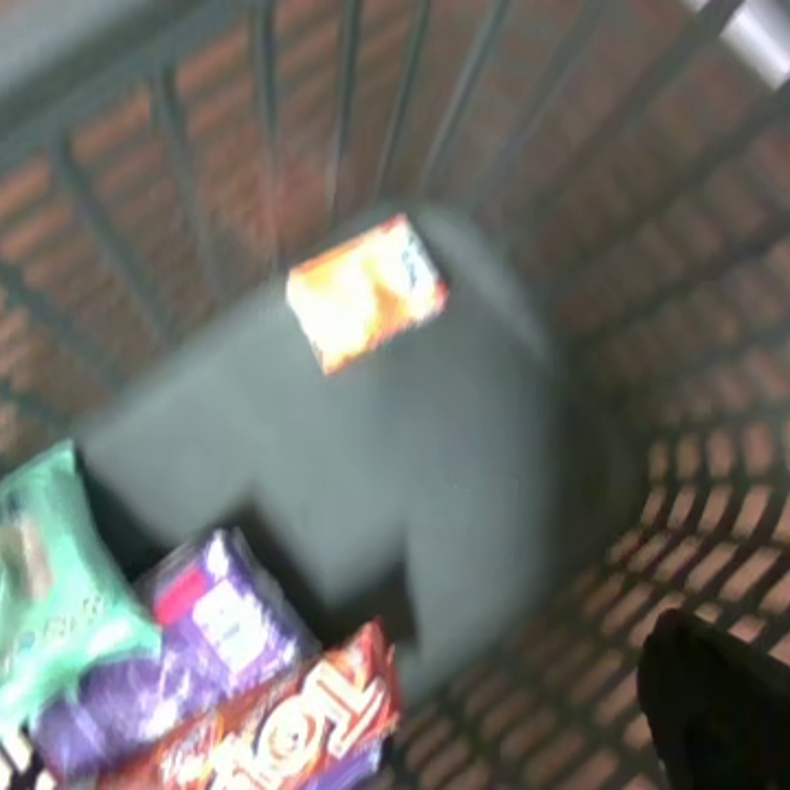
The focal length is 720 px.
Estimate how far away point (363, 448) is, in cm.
40.0
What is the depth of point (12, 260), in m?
0.228
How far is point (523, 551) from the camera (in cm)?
39.2
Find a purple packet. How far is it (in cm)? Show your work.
Pixel: (238, 637)
Edges: (38, 718), (274, 586)
Size in pixels = √((274 − 38)² + (718 − 586)²) = 270 px
Physical size ≈ 12.5 cm
Distance from the camera = focal length × physical size / size in pixels = 720 × 12.5 / 270 = 33.3 cm
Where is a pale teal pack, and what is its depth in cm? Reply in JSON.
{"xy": [73, 624], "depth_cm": 32.5}
